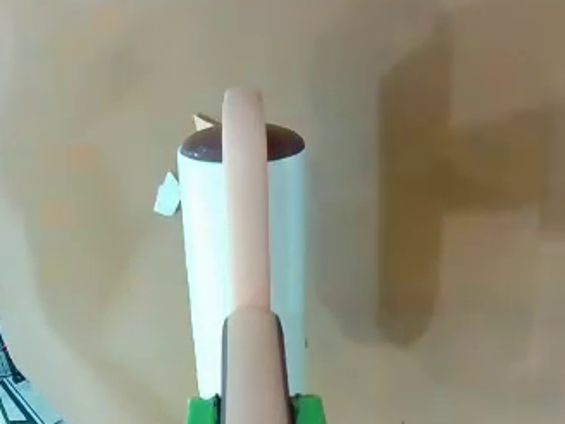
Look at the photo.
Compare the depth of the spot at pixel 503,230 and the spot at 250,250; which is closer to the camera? spot at 250,250
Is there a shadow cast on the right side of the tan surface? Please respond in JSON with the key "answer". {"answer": "yes"}
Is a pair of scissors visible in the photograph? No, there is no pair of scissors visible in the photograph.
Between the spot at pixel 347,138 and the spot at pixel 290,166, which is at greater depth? spot at pixel 347,138
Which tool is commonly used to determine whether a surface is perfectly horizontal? A spirit level.
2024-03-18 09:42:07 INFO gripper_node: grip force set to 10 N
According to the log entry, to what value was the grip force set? The grip force was set to 10 N.
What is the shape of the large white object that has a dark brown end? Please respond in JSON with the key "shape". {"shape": "cylinder"}
